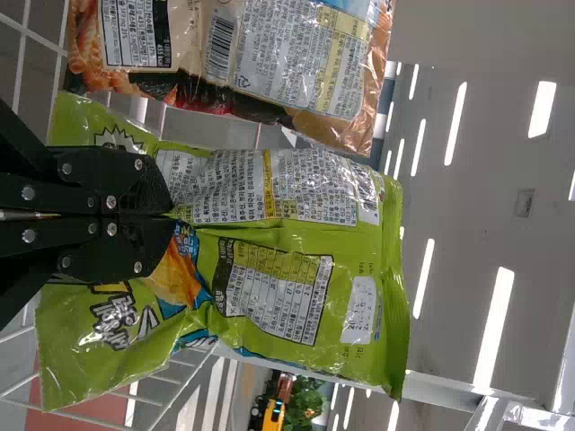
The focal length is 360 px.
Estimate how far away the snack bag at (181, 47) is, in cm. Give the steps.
Actual size ≈ 19.2 cm
Endpoints: (68, 30), (383, 78)
Size in pixels = sqrt((383 - 68)^2 + (78 - 30)^2) = 319 px
Distance = focal length * actual size / size in pixels = 360 * 19.2 / 319 = 21.7 cm
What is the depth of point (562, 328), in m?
0.250
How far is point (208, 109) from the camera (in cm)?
24.1
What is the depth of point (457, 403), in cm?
25.2
